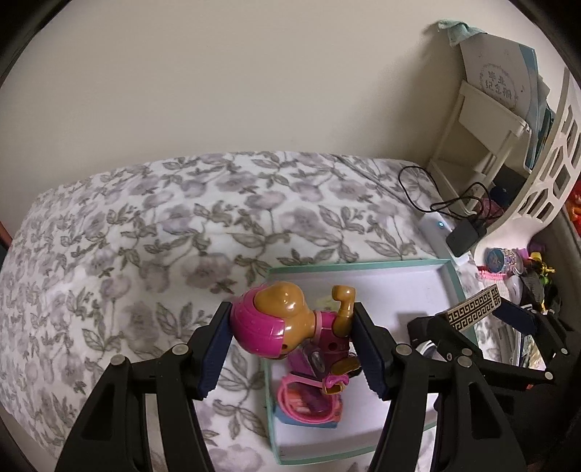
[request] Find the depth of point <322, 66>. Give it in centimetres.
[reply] 34 centimetres
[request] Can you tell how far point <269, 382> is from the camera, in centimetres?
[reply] 20 centimetres
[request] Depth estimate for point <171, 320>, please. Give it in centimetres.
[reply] 25 centimetres
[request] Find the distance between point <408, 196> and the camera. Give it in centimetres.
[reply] 41 centimetres
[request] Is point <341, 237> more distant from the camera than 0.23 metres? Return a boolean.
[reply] True
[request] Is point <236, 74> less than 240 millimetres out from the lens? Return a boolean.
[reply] False
